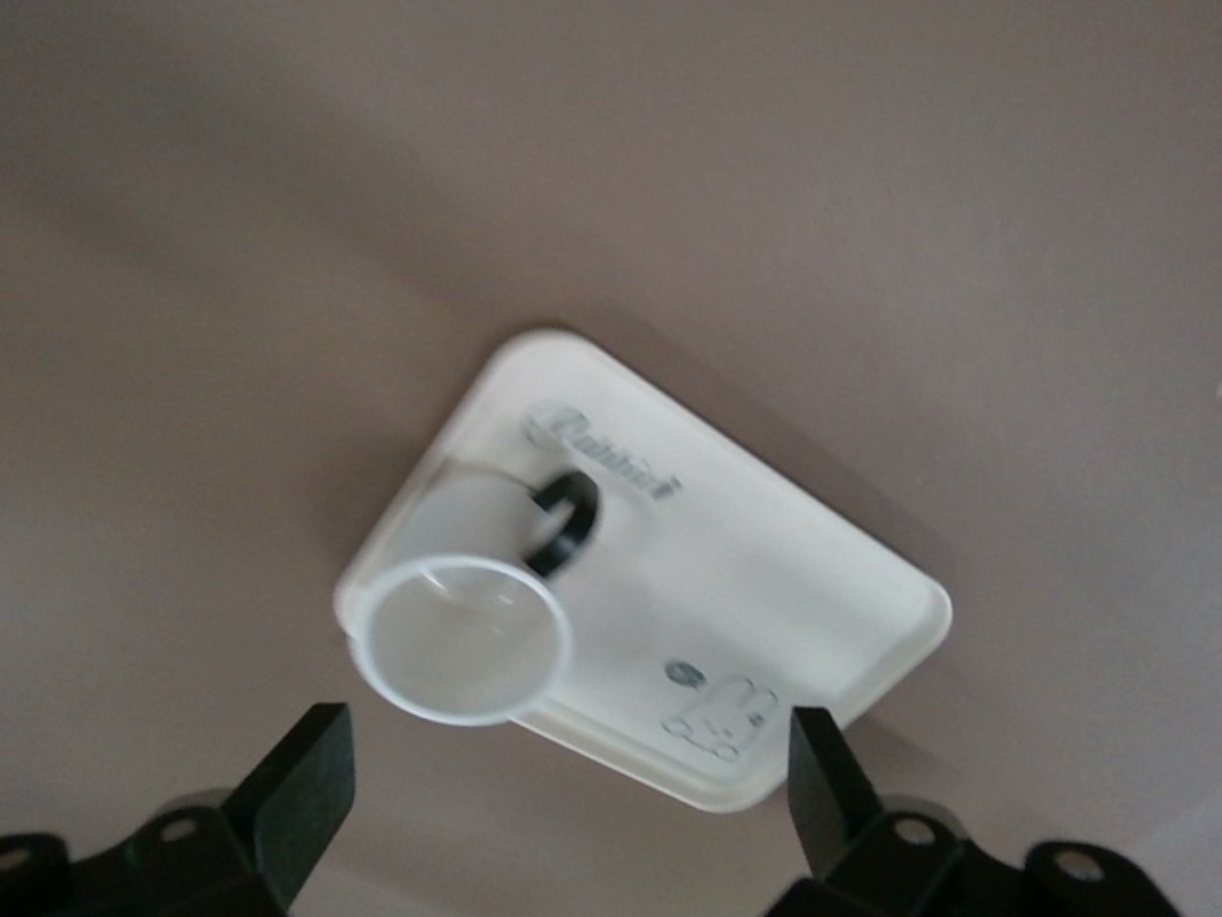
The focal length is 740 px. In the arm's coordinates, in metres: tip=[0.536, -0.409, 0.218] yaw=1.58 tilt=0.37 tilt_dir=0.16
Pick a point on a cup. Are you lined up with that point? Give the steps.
Cup: pixel (461, 631)
Going straight down, the gripper lands at: (567, 397)
Error right in the image ~ -0.064 m
Error up in the image ~ -0.127 m
Image right, in the arm's axes = (cos(yaw), sin(yaw)) = (cos(1.58), sin(1.58)) = (-0.009, 1.000)
Image up, in the arm's axes = (-sin(yaw), cos(yaw)) = (-1.000, -0.009)
Move = error right * image right + error up * image up = -0.064 * (-0.009, 1.000) + (-0.127) * (-1.000, -0.009) = (0.128, -0.063) m
Target = tip + move = (0.536, -0.409) + (0.128, -0.063) = (0.664, -0.472) m
Length of the move = sqrt(0.128**2 + (-0.063)**2) = 0.143 m
Lined up (within 0.02 m)? 0.143 >= 0.02, so no
